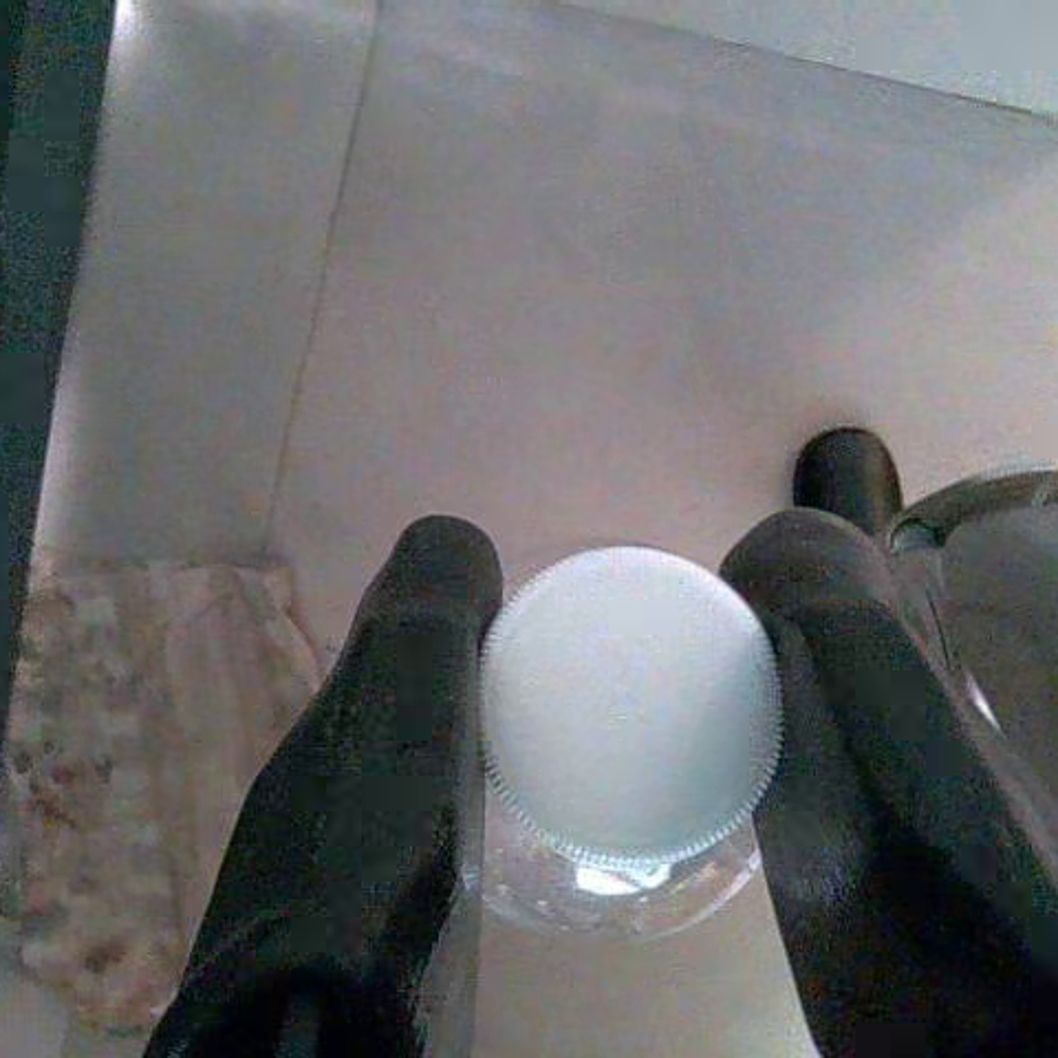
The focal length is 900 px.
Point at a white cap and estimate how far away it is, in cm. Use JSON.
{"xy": [633, 717], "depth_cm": 8.0}
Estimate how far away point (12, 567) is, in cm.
69.0
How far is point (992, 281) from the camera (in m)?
0.577
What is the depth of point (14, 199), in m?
0.606
